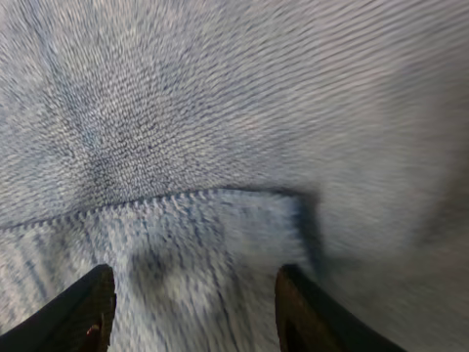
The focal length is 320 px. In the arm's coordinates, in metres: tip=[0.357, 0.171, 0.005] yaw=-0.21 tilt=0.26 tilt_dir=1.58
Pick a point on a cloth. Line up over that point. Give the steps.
Cloth: pixel (70, 106)
Going straight down, the gripper lands at: (194, 268)
Offset right in the image ≈ -0.040 m
Offset up in the image ≈ 0.055 m
Image right, in the arm's axes = (cos(yaw), sin(yaw)) = (cos(-0.21), sin(-0.21)) = (0.978, -0.208)
Image up, in the arm's axes = (-sin(yaw), cos(yaw)) = (0.208, 0.978)
Move = offset right × image right + offset up × image up = -0.040 × (0.978, -0.208) + 0.055 × (0.208, 0.978) = (-0.028, 0.062) m
Target = tip + move = (0.357, 0.171) + (-0.028, 0.062) = (0.329, 0.233) m
Distance to move = √((-0.028)² + 0.062²) = 0.068 m
Lined up already (within 0.02 m)? 0.068 ≥ 0.02, so no
